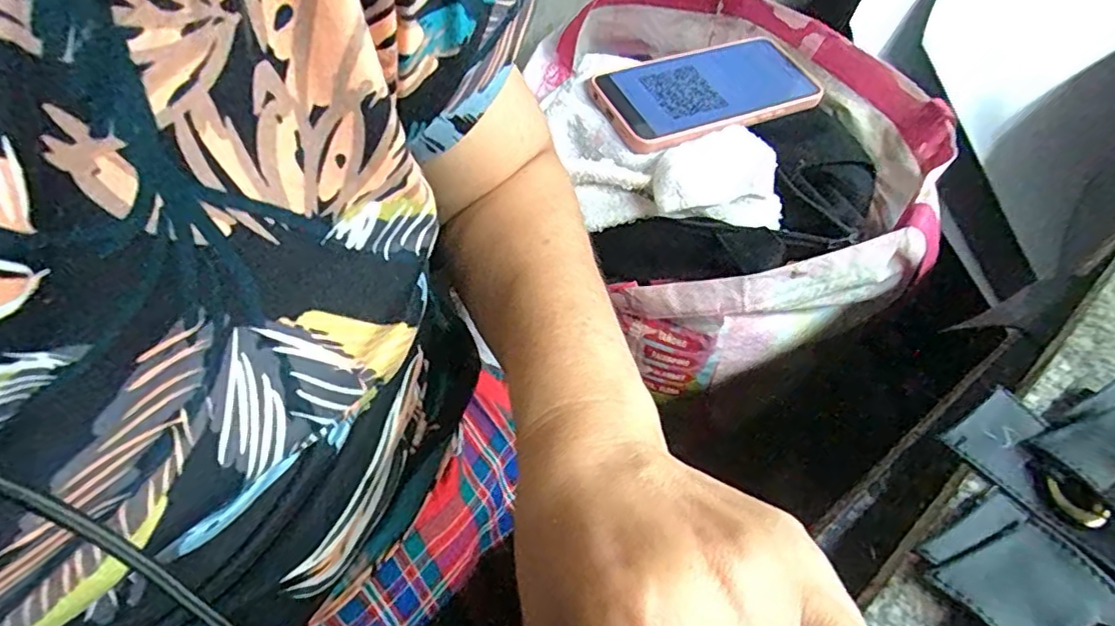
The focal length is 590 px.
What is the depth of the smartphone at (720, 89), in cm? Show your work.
Edge pixels: (607, 118), (799, 66)
Physical span parallel to the image plane: about 14.7 cm
Span in the image = sqrt((799 - 607)^2 + (118 - 66)^2) = 199 px
Distance from the camera = focal length * physical span / span in the image = 590 * 14.7 / 199 = 43.6 cm
